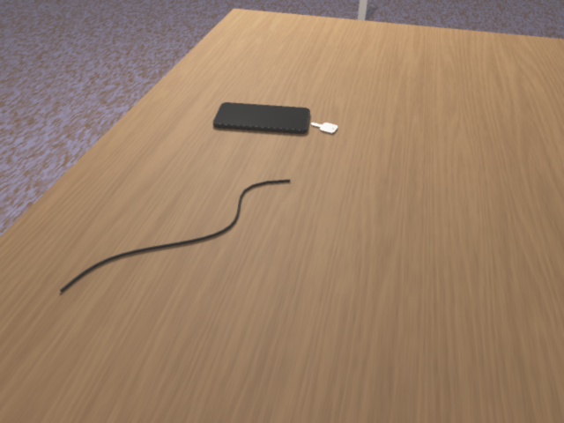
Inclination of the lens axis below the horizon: 42°
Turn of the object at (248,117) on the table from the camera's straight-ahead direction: 83°
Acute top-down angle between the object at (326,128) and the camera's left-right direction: 27°
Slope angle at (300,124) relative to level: 1°
